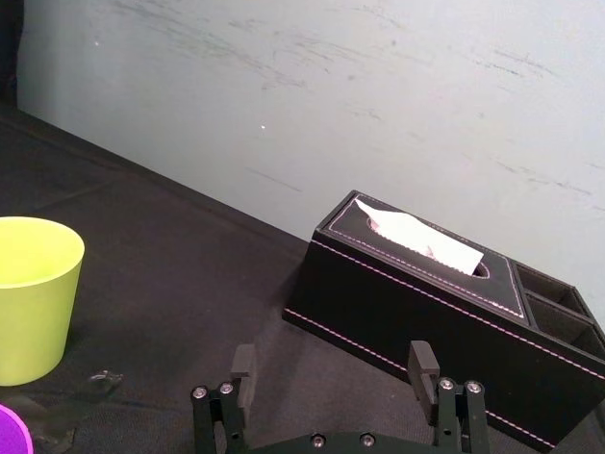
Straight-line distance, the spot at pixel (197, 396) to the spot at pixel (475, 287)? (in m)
0.228 m.
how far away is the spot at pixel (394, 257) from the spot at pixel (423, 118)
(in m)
0.397 m.
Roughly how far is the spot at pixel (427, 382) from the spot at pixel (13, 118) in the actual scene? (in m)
0.615 m.
